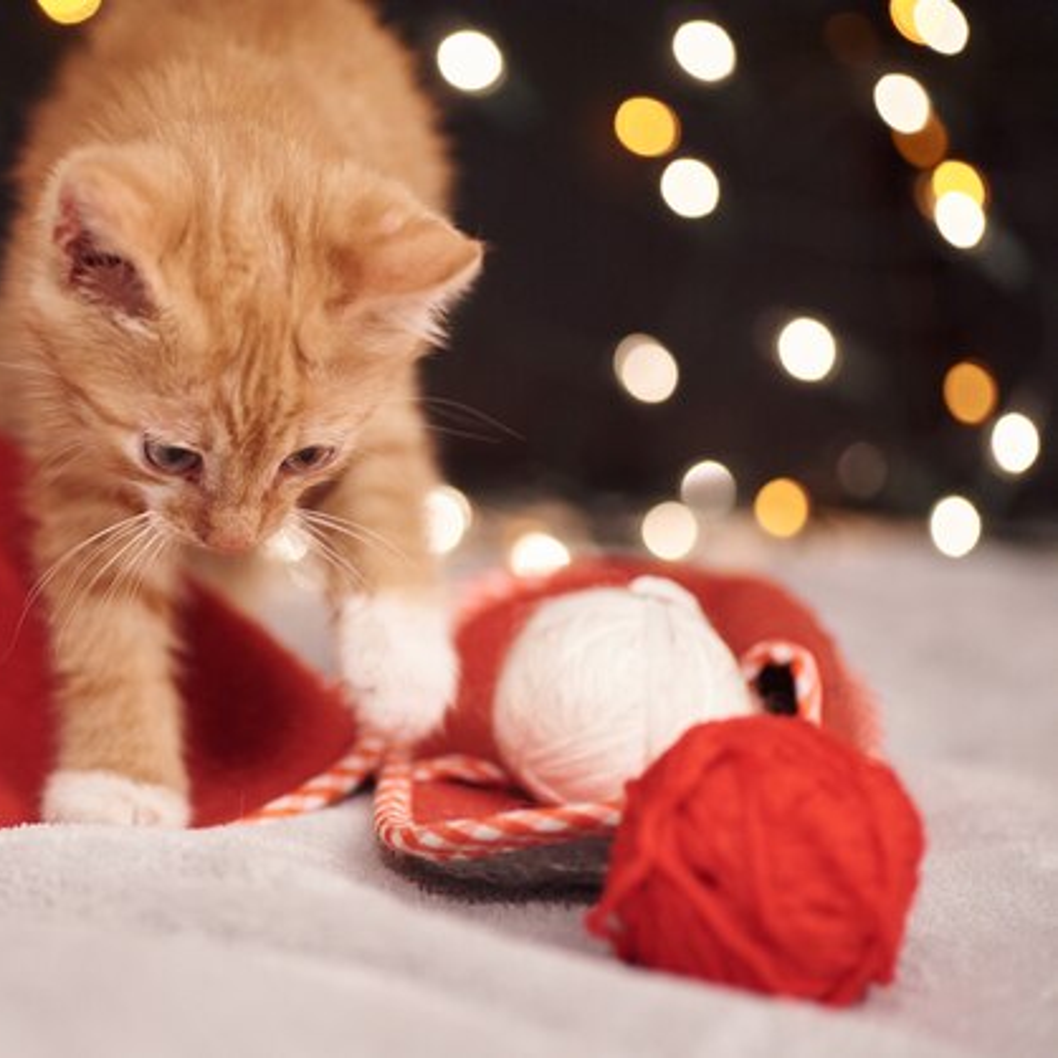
- Need depth of the white yarn ball near (x=608, y=687) from the camera. Round it.
- 0.52 m
- How far into the scene is the spot at (x=59, y=550), counting from the camera? Round it.
- 0.58 m
- I'm trying to tell which is farther from the camera, the spot at (x=201, y=659) or the spot at (x=674, y=889).
- The spot at (x=201, y=659)
- I'd like the distance from the camera to the red yarn ball near (x=763, y=861). Round it.
- 0.45 m
- Give an estimate of the distance between the red yarn ball near (x=763, y=861) and the white yarn ball near (x=608, y=687). Round it.
- 0.08 m
